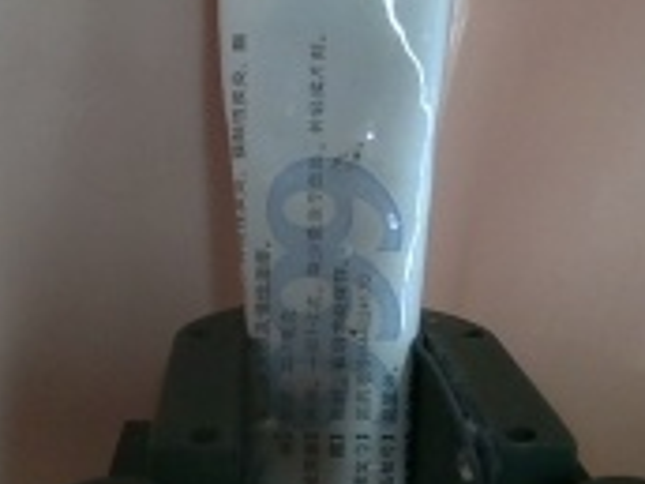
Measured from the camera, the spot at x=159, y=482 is 72 millimeters away.
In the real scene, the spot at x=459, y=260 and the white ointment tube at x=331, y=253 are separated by 57 millimeters, point to point.
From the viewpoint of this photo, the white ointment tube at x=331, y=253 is 90 millimeters away.
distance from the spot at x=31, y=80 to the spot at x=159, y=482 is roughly 59 millimeters
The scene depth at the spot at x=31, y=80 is 105 millimeters.
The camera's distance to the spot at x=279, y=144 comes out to 89 millimeters.
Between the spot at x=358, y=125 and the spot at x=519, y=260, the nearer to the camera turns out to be the spot at x=358, y=125.
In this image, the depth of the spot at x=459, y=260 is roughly 143 millimeters.
